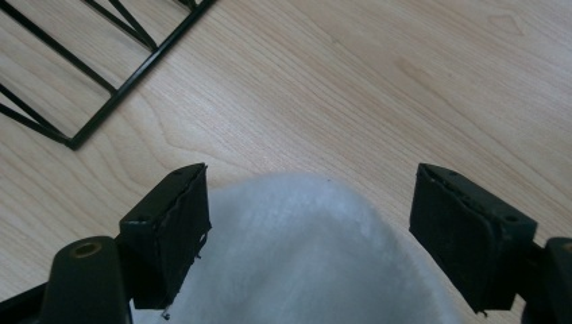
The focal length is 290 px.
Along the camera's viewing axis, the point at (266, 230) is 0.137 m out.
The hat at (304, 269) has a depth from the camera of 0.135 m.
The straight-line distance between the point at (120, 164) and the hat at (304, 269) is 0.102 m.
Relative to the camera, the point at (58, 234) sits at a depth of 0.135 m.
